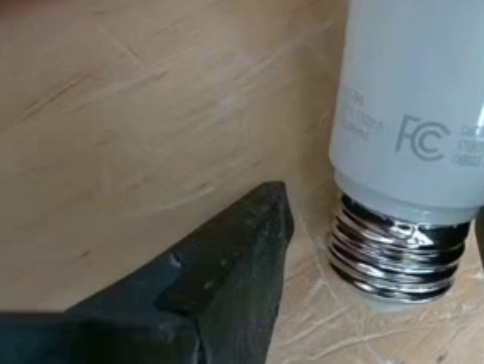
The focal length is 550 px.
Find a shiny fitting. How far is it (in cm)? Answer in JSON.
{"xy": [394, 254], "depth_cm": 9.8}
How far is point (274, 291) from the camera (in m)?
0.098
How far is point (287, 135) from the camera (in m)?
0.109
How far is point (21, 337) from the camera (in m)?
0.034
